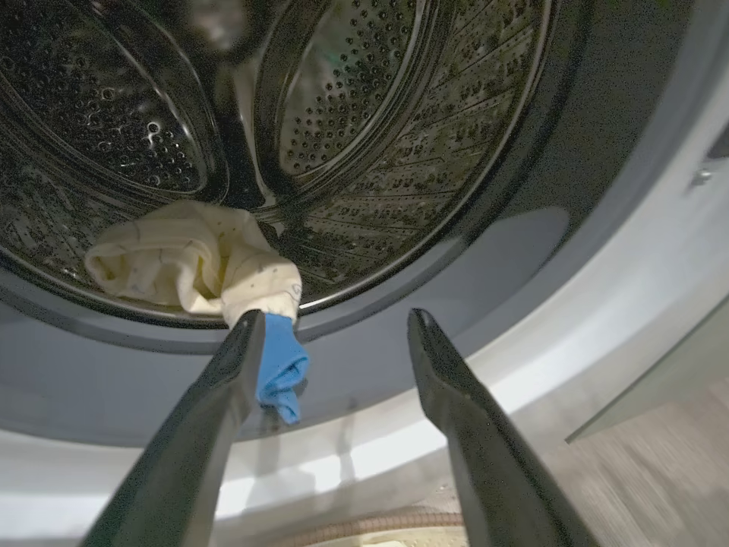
How far is the spot at pixel (331,372) from where the picture was taken? (in cm)
24.3 centimeters
Say which is nearer to the lens: the spot at pixel (104,418) or the spot at pixel (335,435).
The spot at pixel (104,418)
Work out how far the spot at pixel (728,126) is from the camera's viewpoint. (in cm)
15.3 centimeters
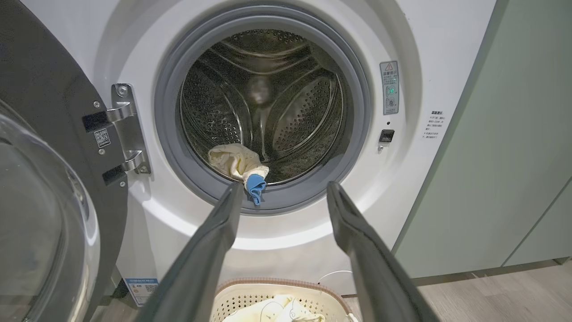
How far is the spot at pixel (383,14) from where the picture was taken? (in cm)
27.2 centimeters
Say which is nearer to the lens: the spot at pixel (413,205) or the spot at pixel (64,143).
The spot at pixel (64,143)
Work out how far the spot at pixel (243,13) is from the camera's viewpoint. (in cm)
26.2 centimeters
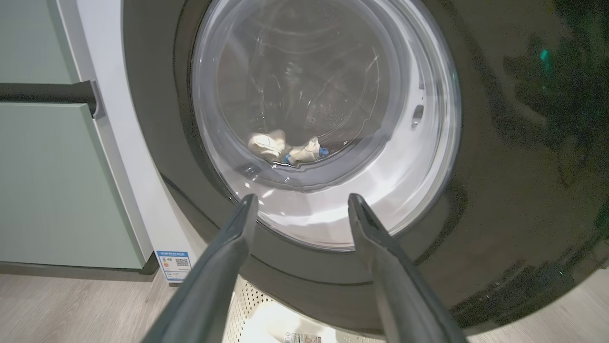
How far is the spot at pixel (256,309) from where the picture was taken? (in cm)
54.4 centimeters
Say which is nearer to the lens: the spot at pixel (139,196) or the spot at pixel (89,138).
The spot at pixel (89,138)
Work out how far the spot at pixel (102,329) is from the camera's viewpoint. (in cm)
50.6 centimeters
